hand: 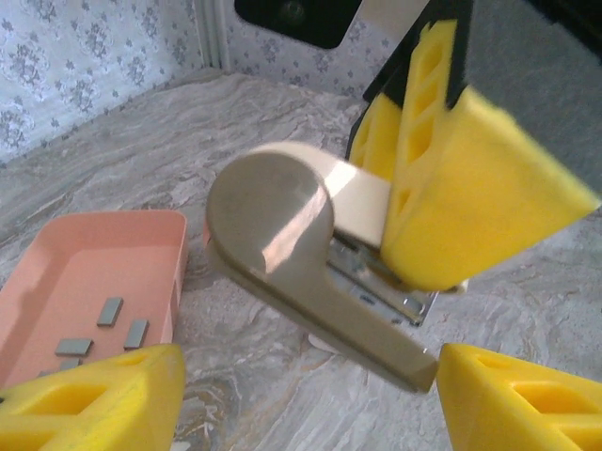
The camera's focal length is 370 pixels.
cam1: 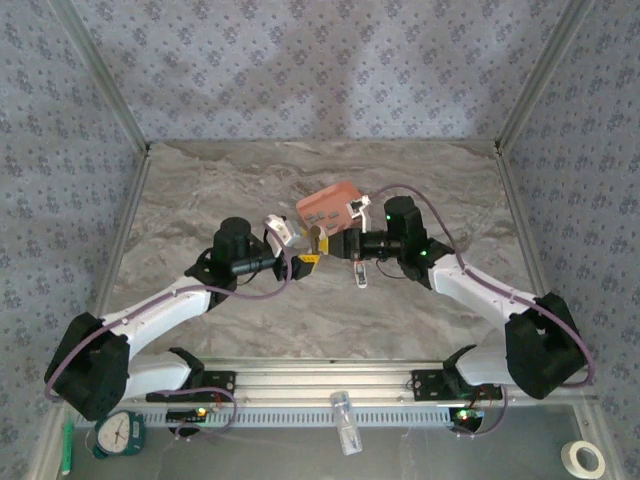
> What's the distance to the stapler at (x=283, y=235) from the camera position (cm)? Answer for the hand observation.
7.1 cm
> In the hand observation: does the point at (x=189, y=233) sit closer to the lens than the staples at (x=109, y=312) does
No
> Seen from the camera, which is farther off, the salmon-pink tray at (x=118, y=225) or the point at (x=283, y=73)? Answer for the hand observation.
The point at (x=283, y=73)
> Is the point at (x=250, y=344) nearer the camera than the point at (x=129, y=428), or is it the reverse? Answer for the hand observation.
The point at (x=129, y=428)
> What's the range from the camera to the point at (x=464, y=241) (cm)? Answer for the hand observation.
7.2 cm
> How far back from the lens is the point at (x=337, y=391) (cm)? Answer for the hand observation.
27.6 cm
